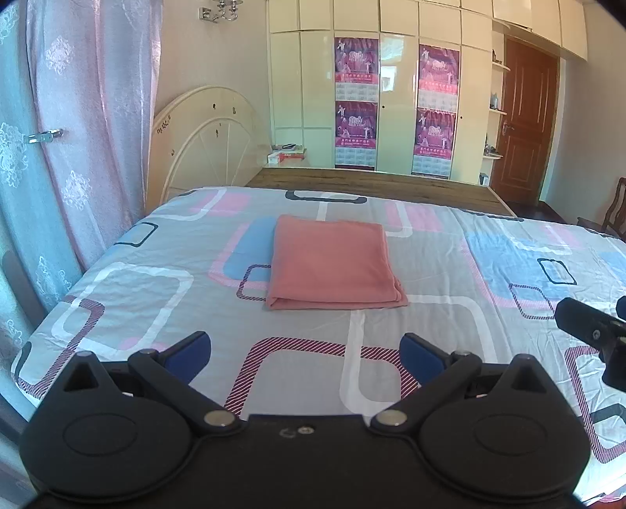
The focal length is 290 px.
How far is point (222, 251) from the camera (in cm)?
65.1
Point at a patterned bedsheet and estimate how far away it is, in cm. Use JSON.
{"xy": [117, 298], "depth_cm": 50.4}
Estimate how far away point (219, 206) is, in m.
0.837
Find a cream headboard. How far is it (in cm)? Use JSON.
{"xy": [207, 137], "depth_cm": 142.0}
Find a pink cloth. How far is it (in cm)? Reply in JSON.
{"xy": [333, 264], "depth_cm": 55.6}
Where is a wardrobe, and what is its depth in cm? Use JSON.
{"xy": [395, 98], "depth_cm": 227.1}
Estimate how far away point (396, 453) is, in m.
0.048
